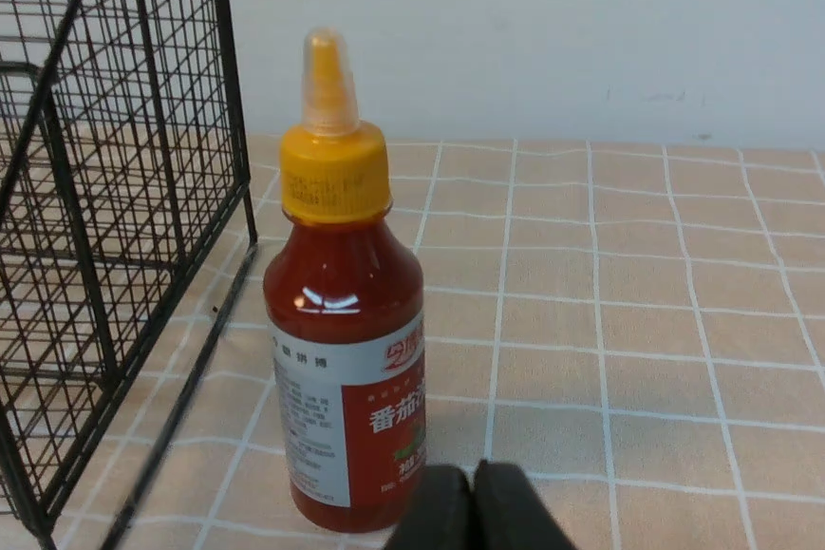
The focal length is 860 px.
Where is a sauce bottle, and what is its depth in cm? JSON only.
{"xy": [346, 327], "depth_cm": 26.6}
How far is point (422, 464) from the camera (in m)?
0.330
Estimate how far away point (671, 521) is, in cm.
32.5
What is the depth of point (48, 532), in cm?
26.9
